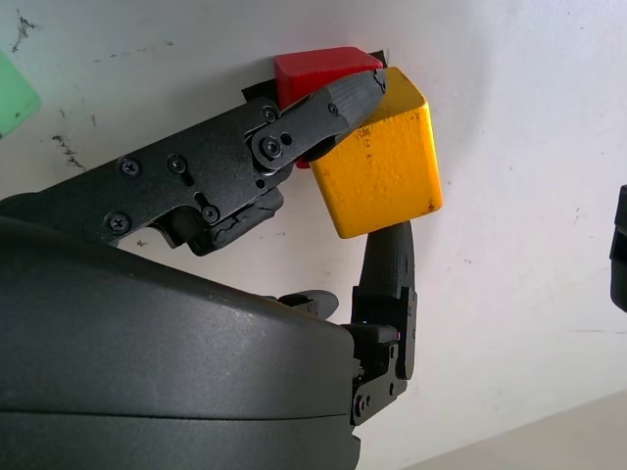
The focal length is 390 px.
camera range to the red block at (323, 69): 17.9 centimeters
farther of point (302, 249) and point (153, 82): point (302, 249)
lens-to-point (510, 396) distance: 51.0 centimeters
point (126, 136) observed depth: 21.9 centimeters
dist the red block at (323, 69) to point (153, 82): 9.6 centimeters
depth of point (407, 446): 53.8 centimeters
point (301, 32) z distance from camera: 20.9 centimeters
point (248, 40) distance from lens: 20.5 centimeters
